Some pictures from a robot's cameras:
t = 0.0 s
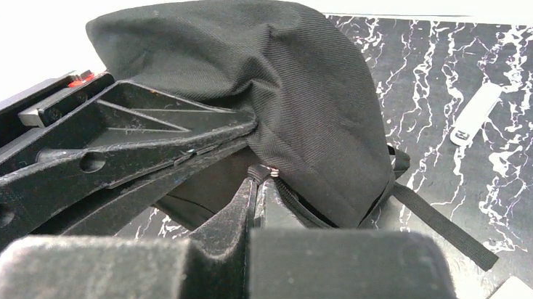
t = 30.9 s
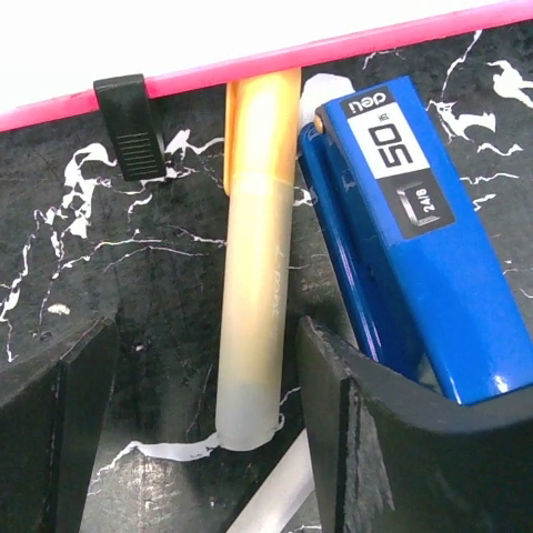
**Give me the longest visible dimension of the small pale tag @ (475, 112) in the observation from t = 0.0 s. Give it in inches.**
Approximately 4.3in

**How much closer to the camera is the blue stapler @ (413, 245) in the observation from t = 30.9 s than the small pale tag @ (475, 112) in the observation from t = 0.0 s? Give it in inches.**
14.3in

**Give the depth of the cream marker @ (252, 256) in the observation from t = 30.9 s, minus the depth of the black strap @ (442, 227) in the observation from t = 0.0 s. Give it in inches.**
-11.9in

